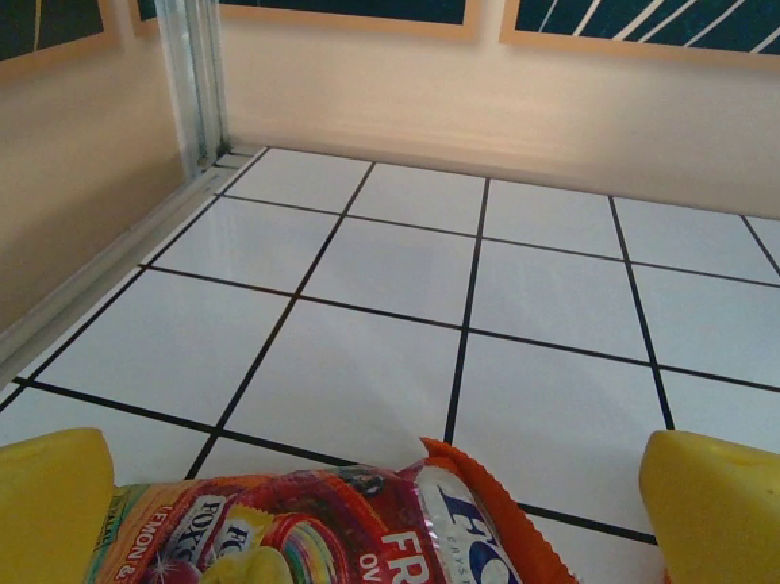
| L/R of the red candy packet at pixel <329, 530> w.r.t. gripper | left |
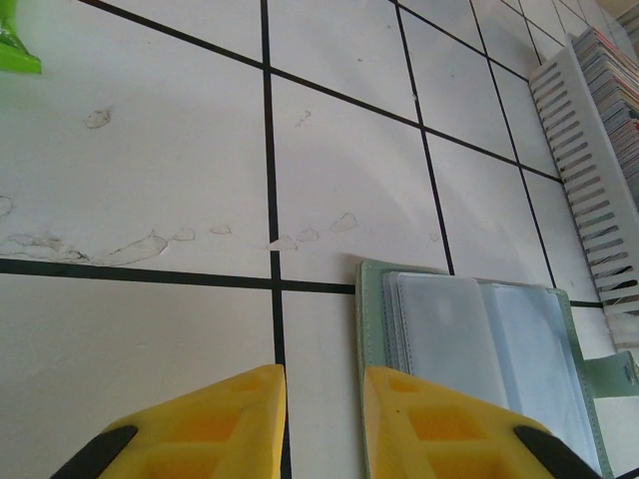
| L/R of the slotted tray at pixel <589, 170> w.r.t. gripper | right |
